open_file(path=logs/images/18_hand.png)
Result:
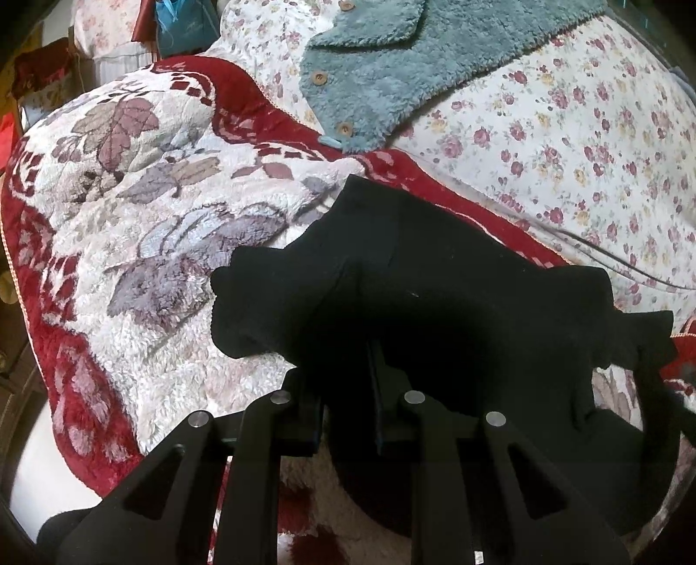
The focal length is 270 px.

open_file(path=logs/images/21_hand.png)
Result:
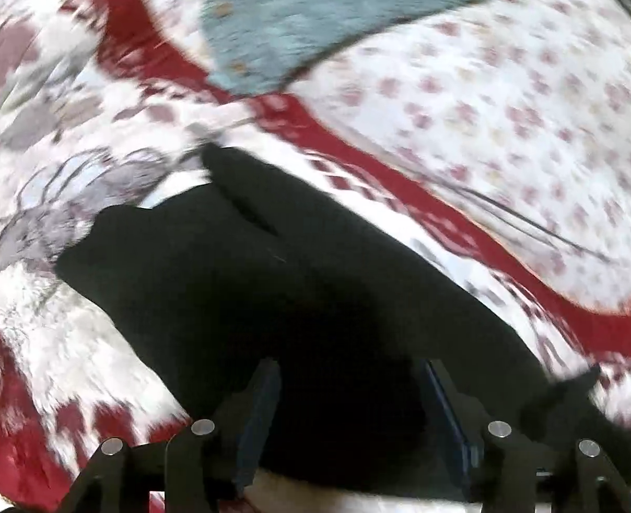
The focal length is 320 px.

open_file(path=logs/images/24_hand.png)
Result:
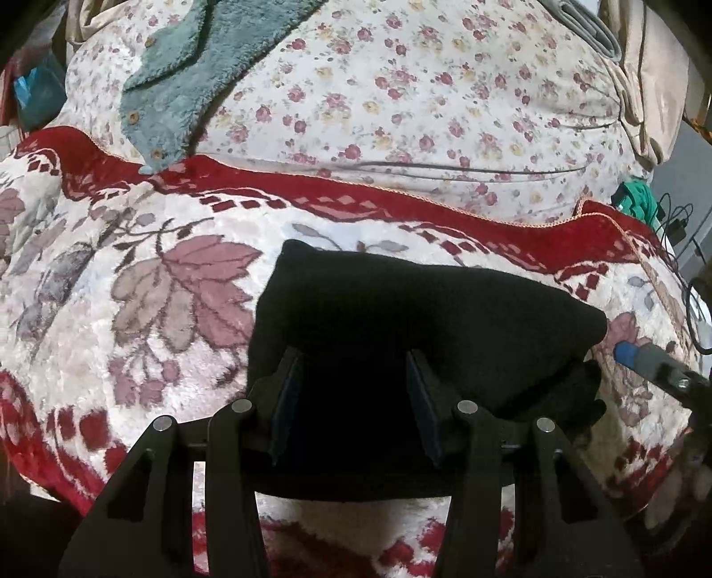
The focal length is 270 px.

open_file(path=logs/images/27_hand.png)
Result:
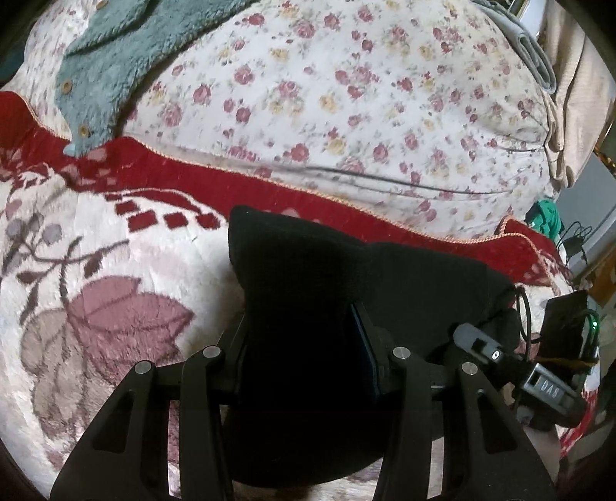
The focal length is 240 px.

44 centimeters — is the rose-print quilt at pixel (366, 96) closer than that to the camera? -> yes
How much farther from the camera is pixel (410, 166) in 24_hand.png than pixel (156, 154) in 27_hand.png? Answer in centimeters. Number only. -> 12.3
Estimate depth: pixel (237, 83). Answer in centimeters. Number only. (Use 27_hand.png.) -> 24.4
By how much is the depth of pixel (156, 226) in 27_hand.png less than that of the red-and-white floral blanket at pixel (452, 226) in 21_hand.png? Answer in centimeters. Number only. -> 20.0
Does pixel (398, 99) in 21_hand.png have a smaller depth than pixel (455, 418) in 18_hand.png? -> no
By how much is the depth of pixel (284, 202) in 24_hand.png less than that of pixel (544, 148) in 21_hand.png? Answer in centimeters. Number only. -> 7.7
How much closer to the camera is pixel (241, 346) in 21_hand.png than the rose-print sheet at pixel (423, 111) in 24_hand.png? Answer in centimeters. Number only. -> 20.8
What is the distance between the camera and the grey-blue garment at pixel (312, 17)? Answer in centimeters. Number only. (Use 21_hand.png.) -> 35.0
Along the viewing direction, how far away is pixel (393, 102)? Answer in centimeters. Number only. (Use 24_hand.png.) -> 35.2
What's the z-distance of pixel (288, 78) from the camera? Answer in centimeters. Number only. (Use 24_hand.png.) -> 33.4
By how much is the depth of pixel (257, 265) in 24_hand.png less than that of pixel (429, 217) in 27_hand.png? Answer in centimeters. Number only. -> 14.3
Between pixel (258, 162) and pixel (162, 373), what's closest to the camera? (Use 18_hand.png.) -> pixel (162, 373)
